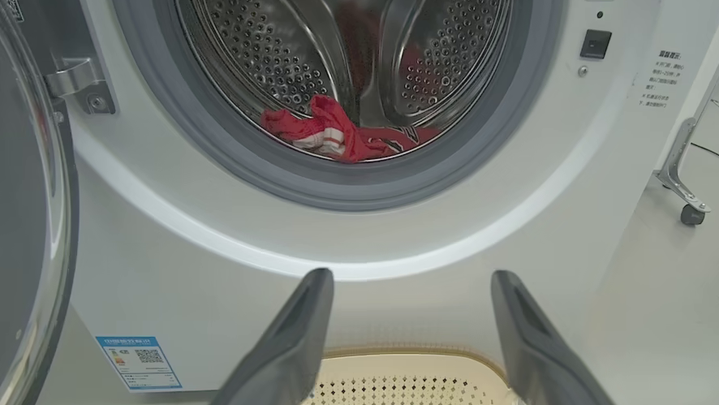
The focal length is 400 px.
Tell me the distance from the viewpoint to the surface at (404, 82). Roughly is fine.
26in
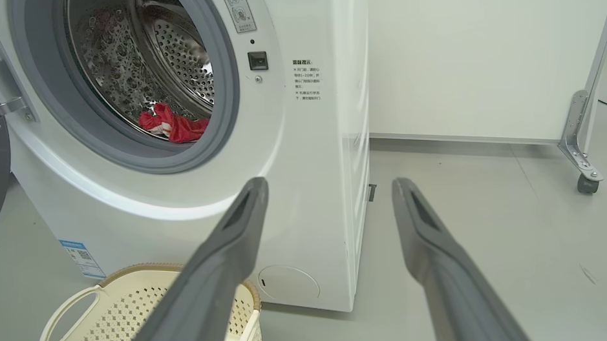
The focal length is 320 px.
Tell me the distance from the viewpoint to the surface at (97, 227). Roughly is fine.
23in
